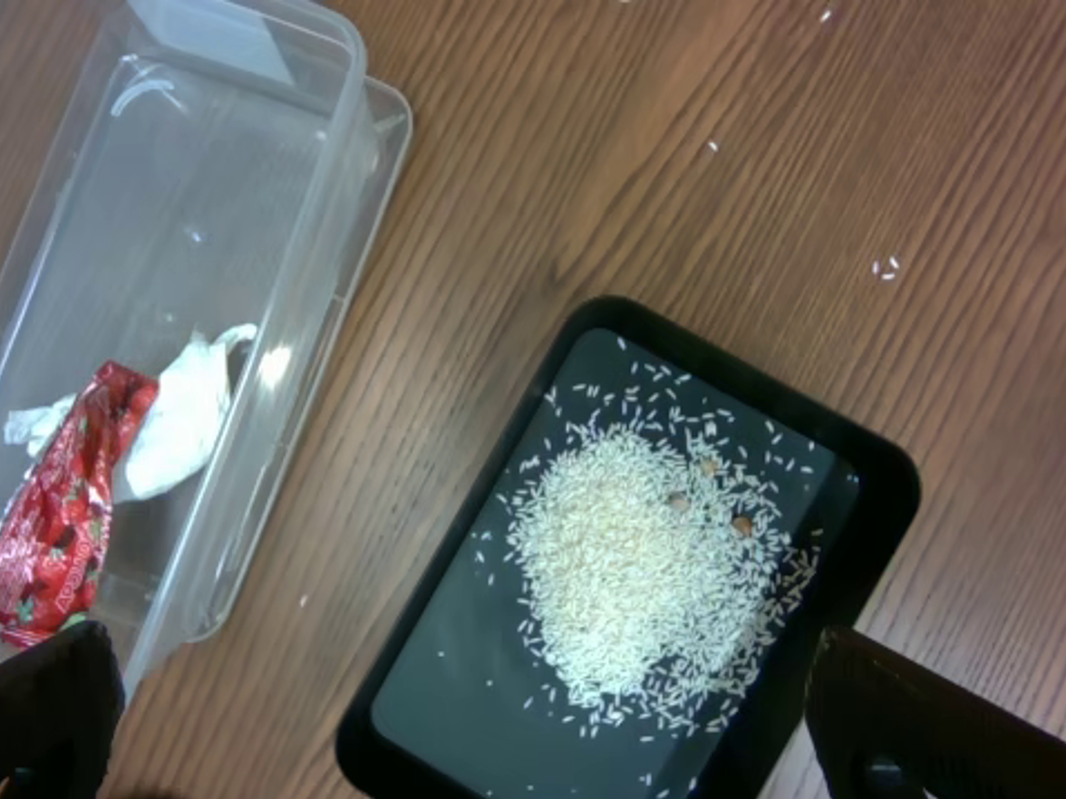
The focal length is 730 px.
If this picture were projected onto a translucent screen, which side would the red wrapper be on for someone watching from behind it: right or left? right
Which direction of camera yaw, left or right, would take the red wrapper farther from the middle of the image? right
